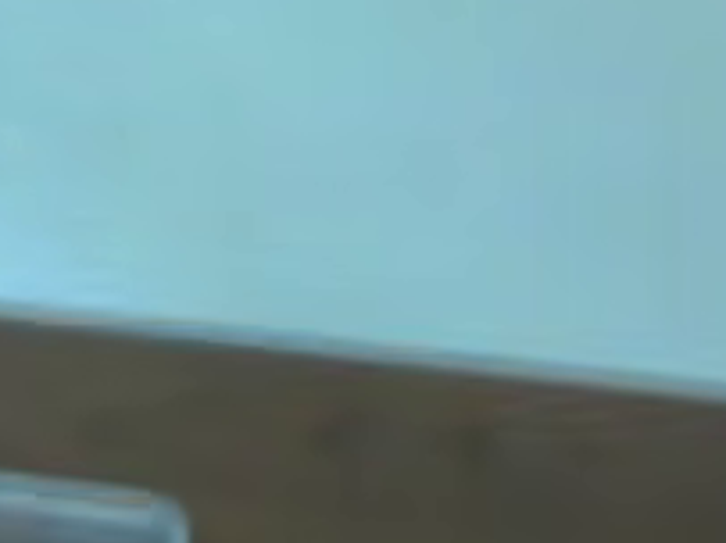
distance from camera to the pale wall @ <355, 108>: 703 millimeters.
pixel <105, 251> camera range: 765 millimeters.
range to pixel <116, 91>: 706 millimeters.
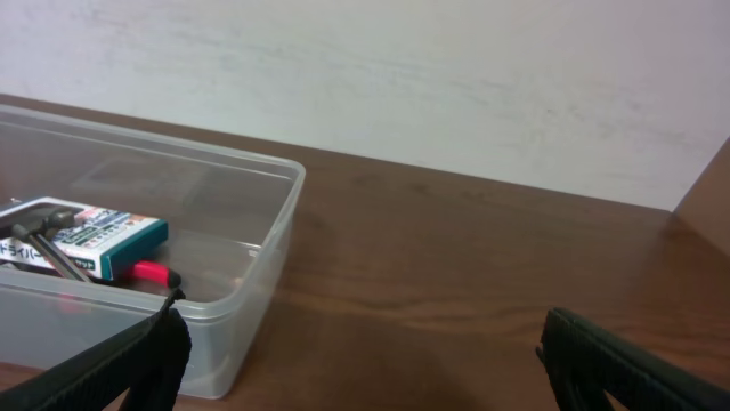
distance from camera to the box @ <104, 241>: 294 millimeters.
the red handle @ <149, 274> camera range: 308 millimeters.
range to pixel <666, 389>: 60 millimeters.
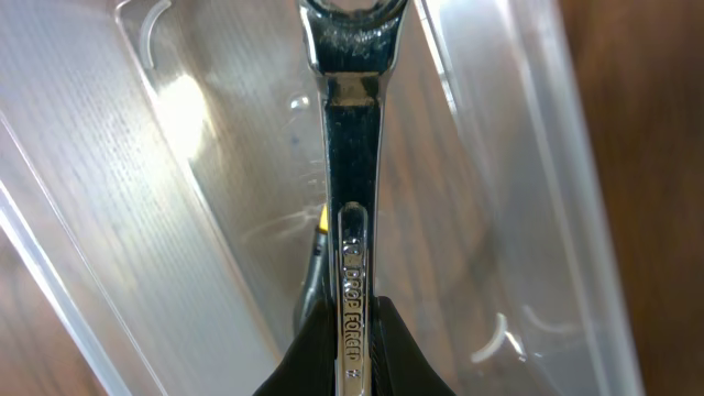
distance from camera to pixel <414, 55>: 194 millimeters.
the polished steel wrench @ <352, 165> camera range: 72 millimeters.
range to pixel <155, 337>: 249 millimeters.
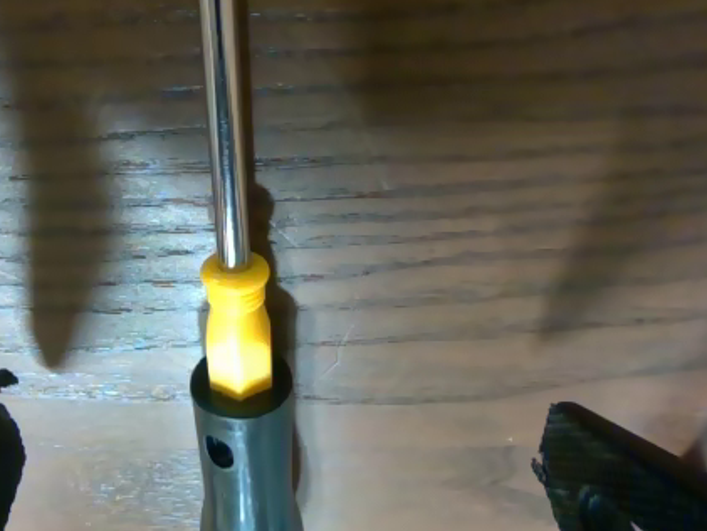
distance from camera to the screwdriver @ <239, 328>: 84 millimeters.
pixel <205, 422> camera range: 91 millimeters.
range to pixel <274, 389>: 93 millimeters.
